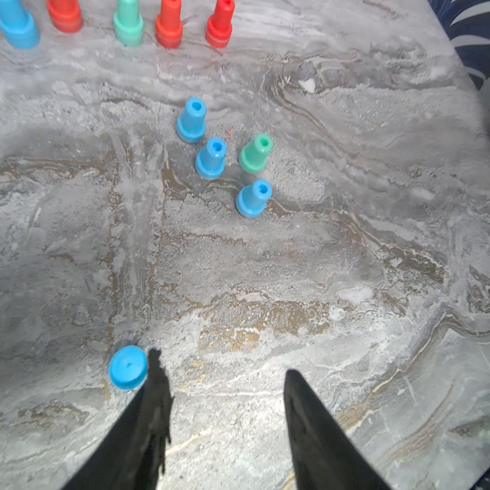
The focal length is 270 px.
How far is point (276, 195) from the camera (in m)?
0.26
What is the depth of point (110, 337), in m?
0.19
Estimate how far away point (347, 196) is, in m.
0.28
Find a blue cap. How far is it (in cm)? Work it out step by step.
Location: (130, 359)
Edge pixels: (112, 359), (146, 376)
Apparent span = sqrt((146 - 112)^2 + (376 - 359)^2) = 38 px
Physical span ≈ 2.5 cm
Distance from the camera = focal length * physical span / apparent span = 270 * 2.5 / 38 = 17.8 cm
